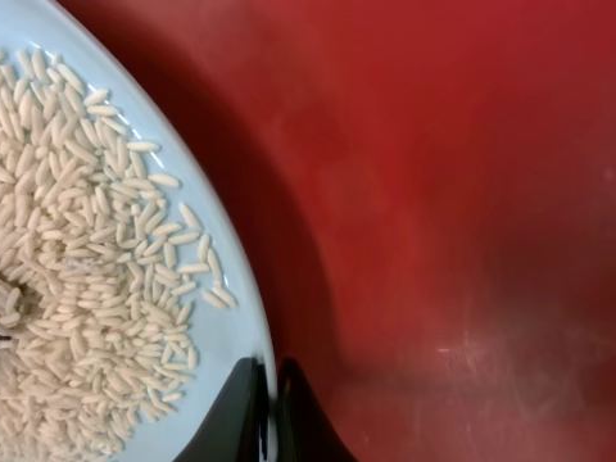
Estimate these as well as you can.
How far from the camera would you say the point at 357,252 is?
8.7 centimeters

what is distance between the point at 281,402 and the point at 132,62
6.9 centimeters

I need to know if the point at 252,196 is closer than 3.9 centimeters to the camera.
no

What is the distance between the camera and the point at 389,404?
10.3 centimeters

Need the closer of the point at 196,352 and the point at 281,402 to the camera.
the point at 281,402

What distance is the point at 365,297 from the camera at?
9.1 centimeters

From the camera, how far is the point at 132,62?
7.8 centimeters

